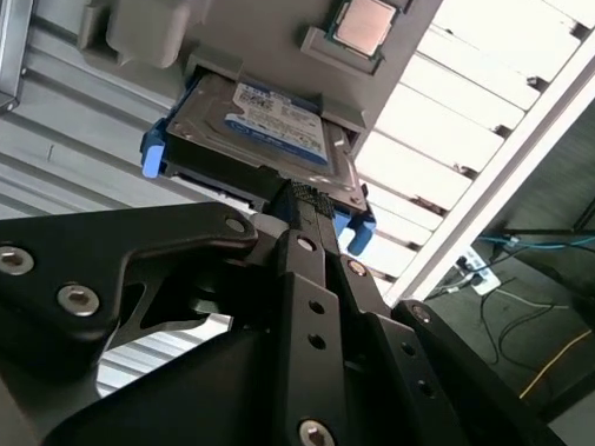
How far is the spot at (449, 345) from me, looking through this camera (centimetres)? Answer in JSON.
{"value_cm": 11.0}
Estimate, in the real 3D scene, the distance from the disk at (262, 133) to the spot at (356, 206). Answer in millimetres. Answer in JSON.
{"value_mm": 66}
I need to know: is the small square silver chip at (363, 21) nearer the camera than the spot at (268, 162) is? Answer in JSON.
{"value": false}
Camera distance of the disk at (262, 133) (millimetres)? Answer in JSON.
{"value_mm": 249}
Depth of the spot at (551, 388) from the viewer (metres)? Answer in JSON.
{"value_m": 1.742}
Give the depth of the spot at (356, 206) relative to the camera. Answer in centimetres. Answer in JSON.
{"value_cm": 22.6}
